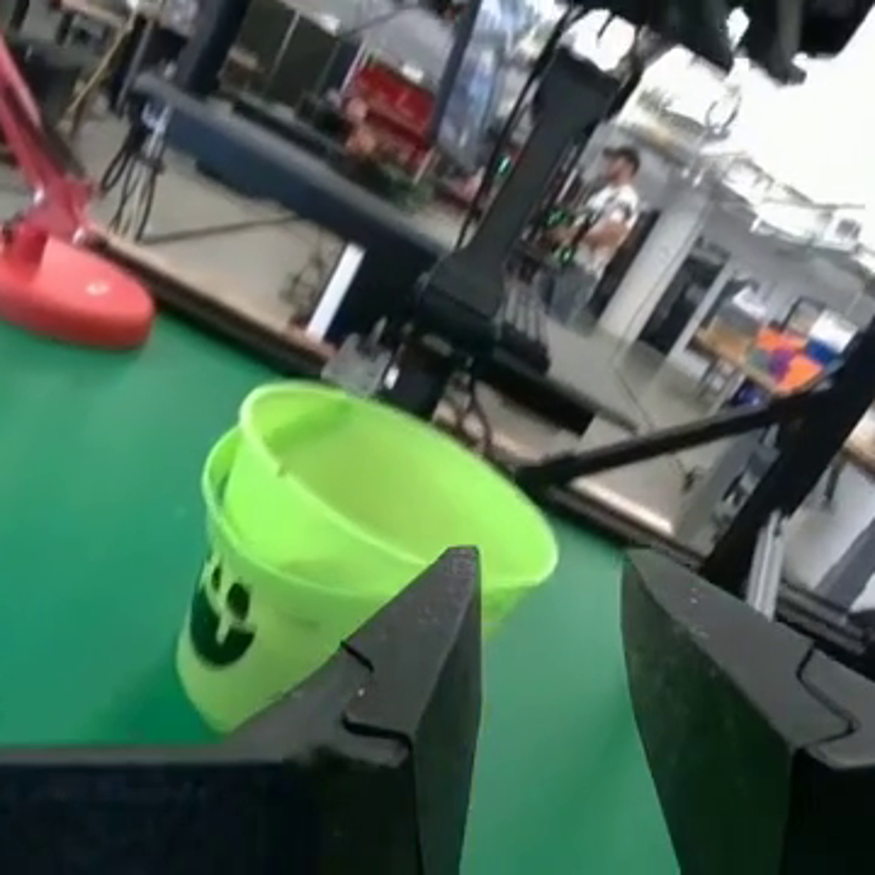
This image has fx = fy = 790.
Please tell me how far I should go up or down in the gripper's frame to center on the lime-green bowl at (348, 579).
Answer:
8.1 centimeters down
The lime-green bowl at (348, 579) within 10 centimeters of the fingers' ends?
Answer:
no
